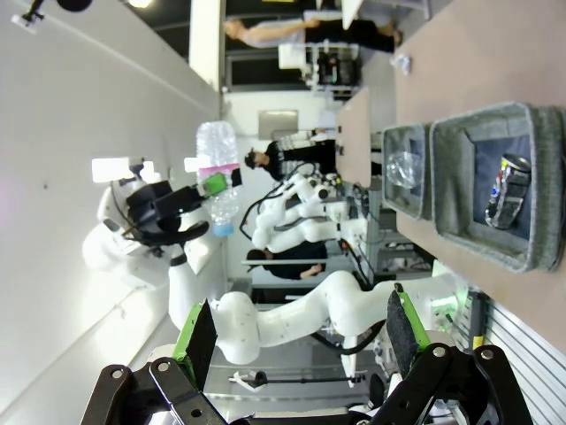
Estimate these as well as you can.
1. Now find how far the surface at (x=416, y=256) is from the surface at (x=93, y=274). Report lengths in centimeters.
229.0 centimeters
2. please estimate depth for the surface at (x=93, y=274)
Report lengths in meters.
2.005 meters
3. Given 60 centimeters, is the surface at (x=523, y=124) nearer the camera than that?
Yes
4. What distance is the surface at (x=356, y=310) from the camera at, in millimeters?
813 millimeters
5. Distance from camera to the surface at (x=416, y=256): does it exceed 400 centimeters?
No
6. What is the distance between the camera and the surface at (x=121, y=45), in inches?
91.2 inches
